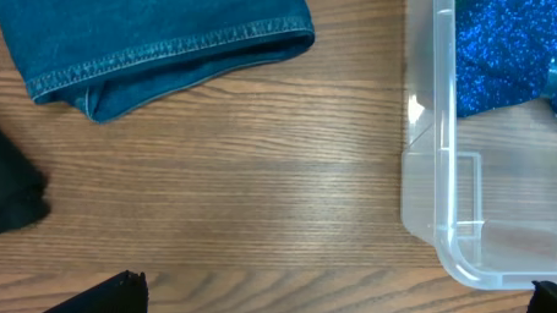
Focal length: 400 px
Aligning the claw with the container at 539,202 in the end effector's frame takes 186 mm to the right and 126 mm down.
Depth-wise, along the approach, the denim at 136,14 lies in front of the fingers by 229 mm.
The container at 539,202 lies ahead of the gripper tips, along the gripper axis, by 236 mm.
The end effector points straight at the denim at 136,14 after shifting 144 mm to the left and 39 mm up.
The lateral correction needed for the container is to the right.
